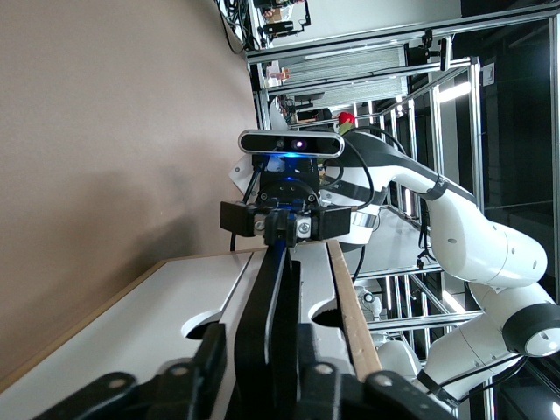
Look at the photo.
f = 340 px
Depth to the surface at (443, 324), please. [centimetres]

141.6

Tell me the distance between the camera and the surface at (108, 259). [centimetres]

30.6

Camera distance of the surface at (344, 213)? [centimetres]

33.3

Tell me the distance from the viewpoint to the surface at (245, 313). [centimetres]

15.8

